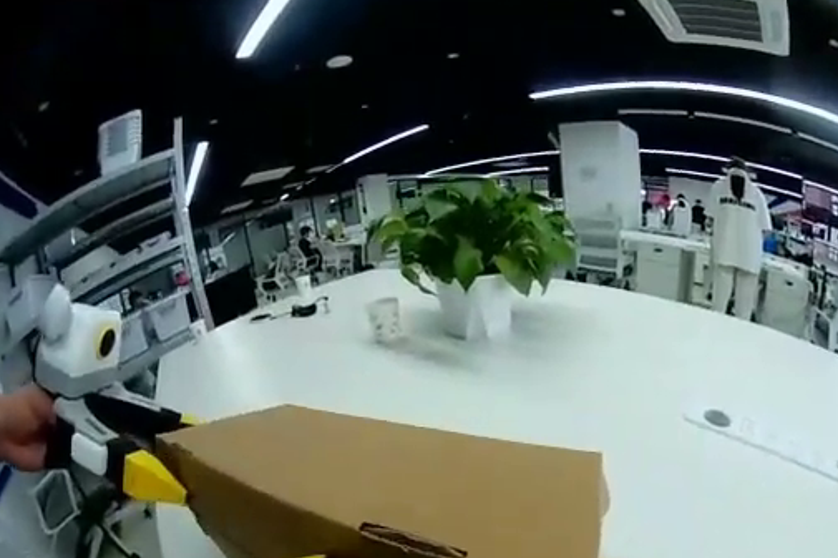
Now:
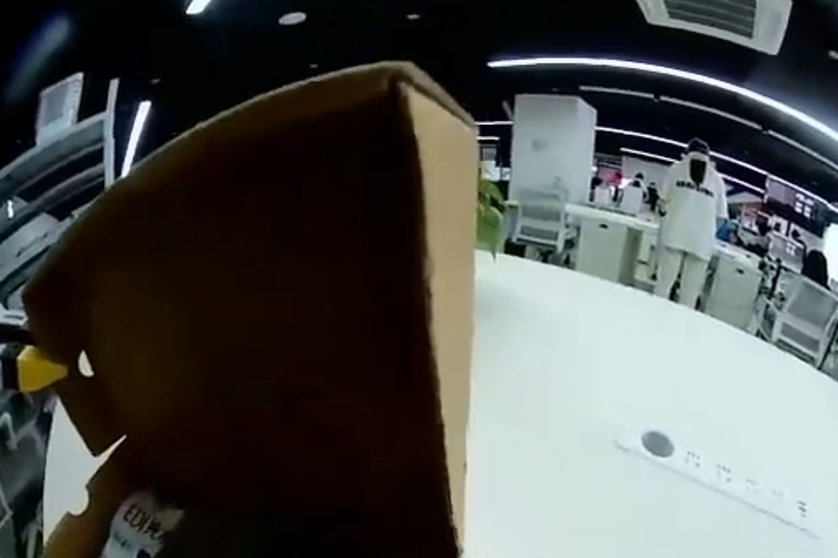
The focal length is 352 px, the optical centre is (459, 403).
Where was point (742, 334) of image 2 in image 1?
[787, 337]
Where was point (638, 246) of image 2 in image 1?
[692, 268]
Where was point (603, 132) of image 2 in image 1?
[646, 154]
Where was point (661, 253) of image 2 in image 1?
[714, 272]
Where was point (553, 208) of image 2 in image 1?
[609, 235]
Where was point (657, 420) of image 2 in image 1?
[716, 401]
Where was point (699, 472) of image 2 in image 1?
[754, 438]
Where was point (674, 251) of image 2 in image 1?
[725, 268]
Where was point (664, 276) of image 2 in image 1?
[719, 295]
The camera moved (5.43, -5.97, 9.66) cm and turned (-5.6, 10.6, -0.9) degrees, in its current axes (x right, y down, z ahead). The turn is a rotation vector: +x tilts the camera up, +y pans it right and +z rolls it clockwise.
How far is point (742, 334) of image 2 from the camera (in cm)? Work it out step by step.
Same point in image 1: (787, 337)
Lens distortion: too large to triangulate
Estimated depth ≈ 62.8 cm
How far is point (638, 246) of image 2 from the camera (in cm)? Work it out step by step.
Same point in image 1: (692, 268)
Lens distortion: too large to triangulate
Estimated depth ≈ 263.5 cm
